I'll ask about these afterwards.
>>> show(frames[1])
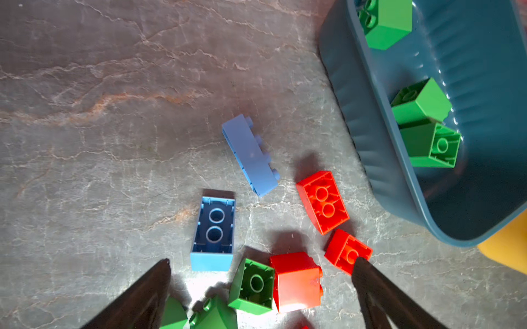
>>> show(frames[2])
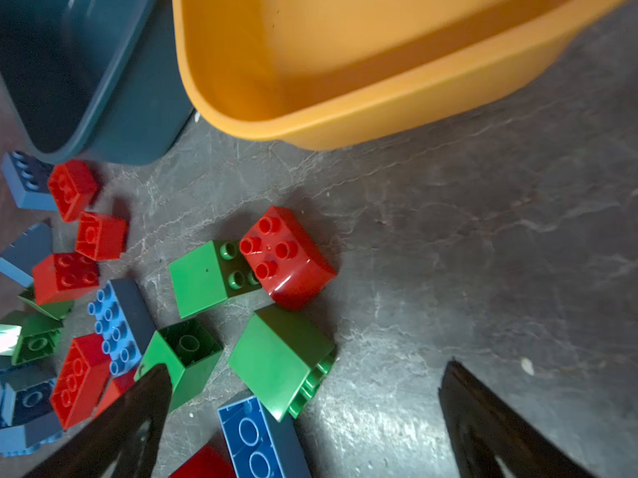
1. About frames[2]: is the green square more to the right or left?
left
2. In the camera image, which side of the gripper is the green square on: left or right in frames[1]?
right
